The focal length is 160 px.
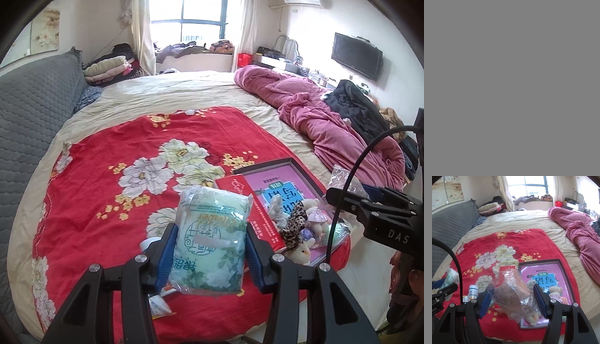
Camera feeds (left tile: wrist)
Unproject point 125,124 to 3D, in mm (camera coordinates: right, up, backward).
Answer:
(-350, 249, -574)

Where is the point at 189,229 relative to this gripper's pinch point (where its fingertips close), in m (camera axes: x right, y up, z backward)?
(-0.014, 0.005, 0.026)

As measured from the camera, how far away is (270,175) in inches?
17.90

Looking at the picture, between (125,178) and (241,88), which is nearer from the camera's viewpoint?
(125,178)

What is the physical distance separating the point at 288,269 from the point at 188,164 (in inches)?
17.09

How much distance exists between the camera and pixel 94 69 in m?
1.07

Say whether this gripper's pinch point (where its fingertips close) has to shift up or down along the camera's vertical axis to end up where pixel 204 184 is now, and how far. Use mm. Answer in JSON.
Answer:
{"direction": "up", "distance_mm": 34}

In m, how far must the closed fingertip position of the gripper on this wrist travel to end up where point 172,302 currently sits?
0.21

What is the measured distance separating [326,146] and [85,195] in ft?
2.76

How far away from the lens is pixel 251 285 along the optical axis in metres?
0.26

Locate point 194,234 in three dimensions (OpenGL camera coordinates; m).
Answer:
(-0.010, -0.033, -0.103)

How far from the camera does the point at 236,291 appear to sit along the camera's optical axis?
0.288 ft

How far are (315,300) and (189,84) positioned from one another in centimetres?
139.4

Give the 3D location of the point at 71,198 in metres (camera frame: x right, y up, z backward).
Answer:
(-0.421, -0.041, -0.355)

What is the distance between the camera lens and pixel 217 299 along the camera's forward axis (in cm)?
23.7

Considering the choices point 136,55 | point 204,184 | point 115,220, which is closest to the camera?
point 115,220

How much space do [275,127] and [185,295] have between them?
0.74m

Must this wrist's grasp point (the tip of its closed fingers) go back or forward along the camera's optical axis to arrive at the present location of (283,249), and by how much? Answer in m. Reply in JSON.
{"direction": "forward", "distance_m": 0.112}

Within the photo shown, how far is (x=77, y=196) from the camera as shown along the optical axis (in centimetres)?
36.5

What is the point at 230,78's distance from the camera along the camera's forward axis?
1325 millimetres

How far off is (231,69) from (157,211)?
319.0cm

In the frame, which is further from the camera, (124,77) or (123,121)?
(124,77)

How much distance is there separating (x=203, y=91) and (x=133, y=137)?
2.205 feet

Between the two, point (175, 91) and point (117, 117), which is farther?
point (175, 91)

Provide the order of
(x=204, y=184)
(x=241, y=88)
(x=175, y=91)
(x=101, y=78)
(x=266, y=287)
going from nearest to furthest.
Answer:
(x=266, y=287) → (x=204, y=184) → (x=175, y=91) → (x=241, y=88) → (x=101, y=78)

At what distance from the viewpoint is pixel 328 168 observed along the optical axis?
0.51 m

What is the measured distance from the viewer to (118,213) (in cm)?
34.8
